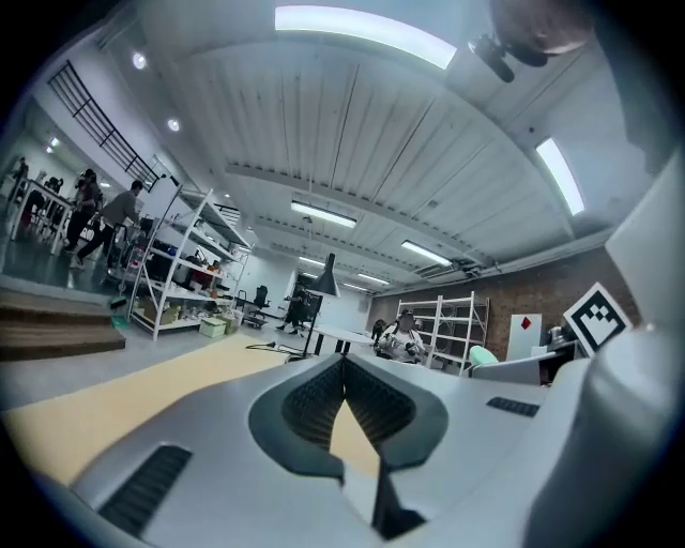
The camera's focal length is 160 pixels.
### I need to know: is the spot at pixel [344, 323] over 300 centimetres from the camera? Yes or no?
Yes

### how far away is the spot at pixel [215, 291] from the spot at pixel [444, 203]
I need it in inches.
It comes to 167.1 inches.

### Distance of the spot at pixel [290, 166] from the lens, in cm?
Roughly 225.5 centimetres from the viewpoint.

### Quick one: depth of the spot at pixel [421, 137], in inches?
53.9 inches from the camera.

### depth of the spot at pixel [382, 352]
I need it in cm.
I'd say 211.9 centimetres.

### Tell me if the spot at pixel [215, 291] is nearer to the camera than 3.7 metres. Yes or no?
Yes

